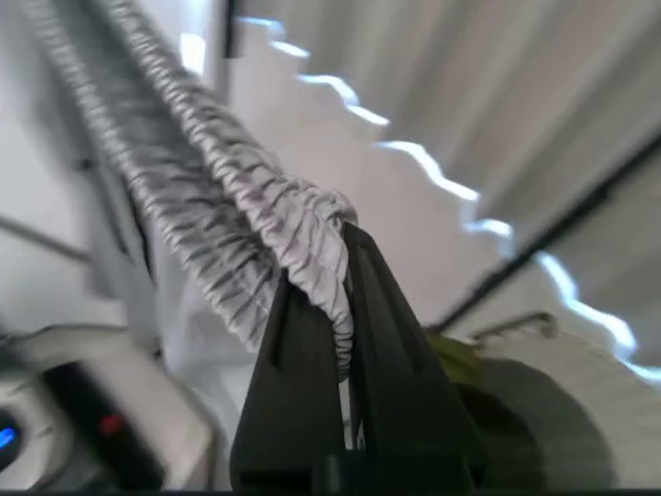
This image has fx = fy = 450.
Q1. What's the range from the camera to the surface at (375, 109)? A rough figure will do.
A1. 1.6 meters.

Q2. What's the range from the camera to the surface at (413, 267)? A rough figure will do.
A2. 1.3 meters.

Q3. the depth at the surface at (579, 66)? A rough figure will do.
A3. 1.1 meters.

